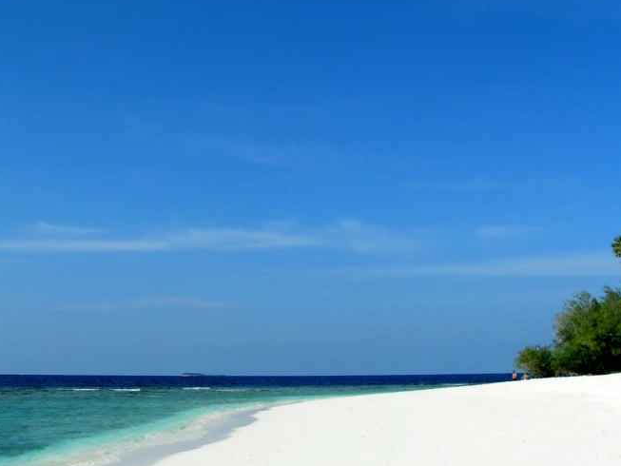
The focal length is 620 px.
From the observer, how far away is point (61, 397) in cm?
4998

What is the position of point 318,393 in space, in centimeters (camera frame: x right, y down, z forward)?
(71, 1502, 5781)

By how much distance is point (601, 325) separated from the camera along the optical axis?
43430mm

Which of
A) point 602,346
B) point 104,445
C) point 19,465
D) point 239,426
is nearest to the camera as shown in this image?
point 19,465

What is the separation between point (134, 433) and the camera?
21046 mm

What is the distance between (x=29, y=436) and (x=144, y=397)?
30.6 meters

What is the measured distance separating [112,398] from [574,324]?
36620mm

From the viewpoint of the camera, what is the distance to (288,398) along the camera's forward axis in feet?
144

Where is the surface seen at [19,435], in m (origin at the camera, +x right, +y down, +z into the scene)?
(-10.28, 7.14, 21.88)

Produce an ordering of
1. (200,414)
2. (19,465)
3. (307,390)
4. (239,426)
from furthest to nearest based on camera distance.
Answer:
(307,390)
(200,414)
(239,426)
(19,465)

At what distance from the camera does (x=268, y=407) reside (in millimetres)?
32310

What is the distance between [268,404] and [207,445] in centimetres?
1954

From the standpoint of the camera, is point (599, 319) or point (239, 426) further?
point (599, 319)

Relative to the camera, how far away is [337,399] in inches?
1206

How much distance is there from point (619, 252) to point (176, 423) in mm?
22579

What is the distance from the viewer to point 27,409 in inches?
1370

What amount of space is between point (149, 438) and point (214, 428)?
10.2ft

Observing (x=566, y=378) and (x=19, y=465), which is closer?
(x=19, y=465)

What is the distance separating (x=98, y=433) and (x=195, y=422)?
13.6 ft

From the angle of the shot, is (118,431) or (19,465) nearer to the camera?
(19,465)

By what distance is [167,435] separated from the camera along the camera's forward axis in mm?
20223

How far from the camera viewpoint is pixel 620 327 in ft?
136

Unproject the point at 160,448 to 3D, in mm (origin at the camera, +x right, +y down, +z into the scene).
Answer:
(-4094, 5867, 16831)
